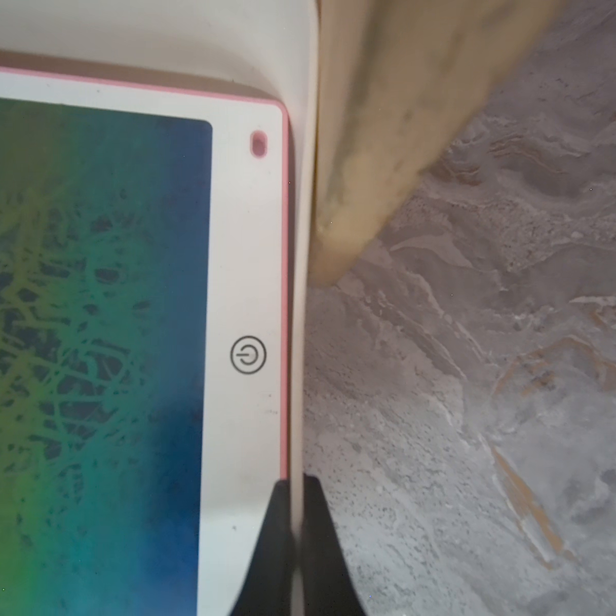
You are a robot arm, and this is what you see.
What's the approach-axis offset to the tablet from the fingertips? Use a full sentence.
The fingertips would come level with the tablet after a forward move of 5.2 centimetres.
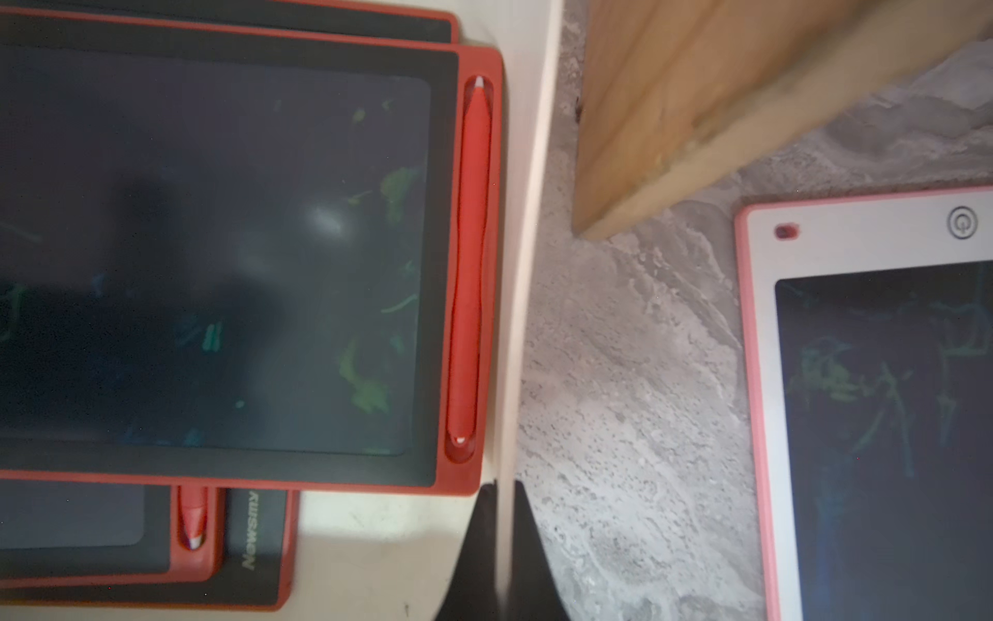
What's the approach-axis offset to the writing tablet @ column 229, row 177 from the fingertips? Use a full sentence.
The fingertips would come level with the writing tablet @ column 229, row 177 after a forward move of 5.6 centimetres.
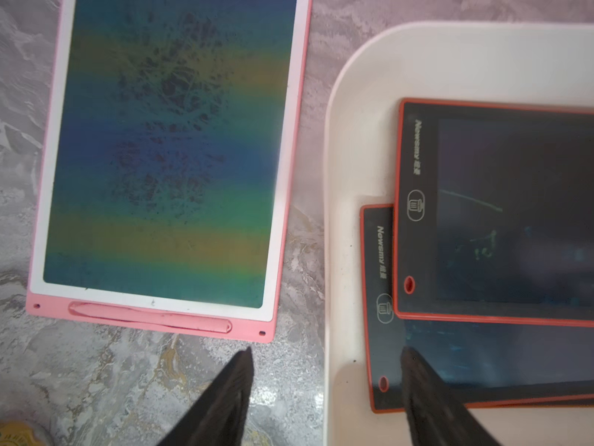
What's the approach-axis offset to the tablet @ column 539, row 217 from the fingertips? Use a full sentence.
The fingertips would come level with the tablet @ column 539, row 217 after a forward move of 10.6 centimetres.
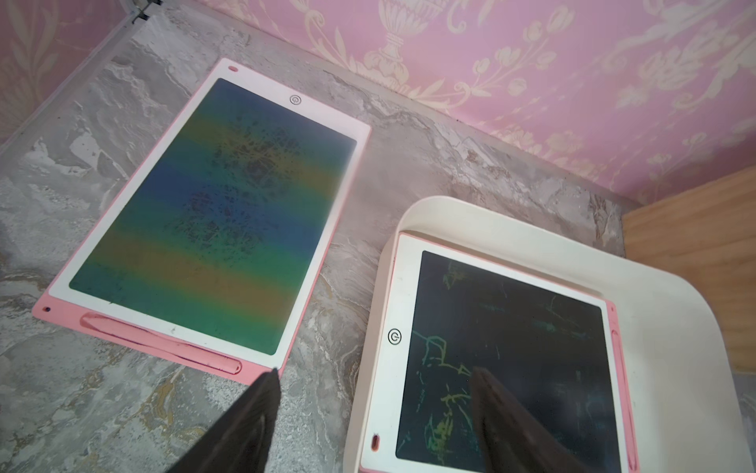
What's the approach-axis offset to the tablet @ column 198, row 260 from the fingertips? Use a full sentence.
The fingertips would come level with the tablet @ column 198, row 260 after a forward move of 13.8 centimetres.
